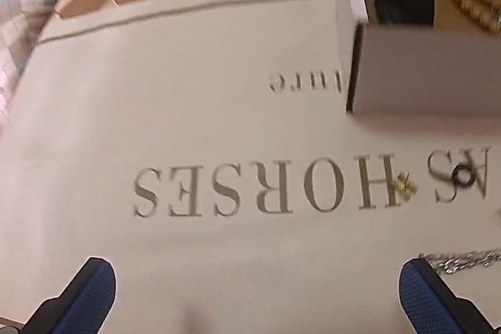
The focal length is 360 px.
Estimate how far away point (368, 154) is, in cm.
18.2
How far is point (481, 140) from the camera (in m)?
0.17
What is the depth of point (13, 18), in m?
0.28
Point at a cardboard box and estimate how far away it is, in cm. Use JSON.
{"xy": [446, 69], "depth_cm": 14.4}
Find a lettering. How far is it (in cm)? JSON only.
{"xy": [337, 171], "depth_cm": 18.1}
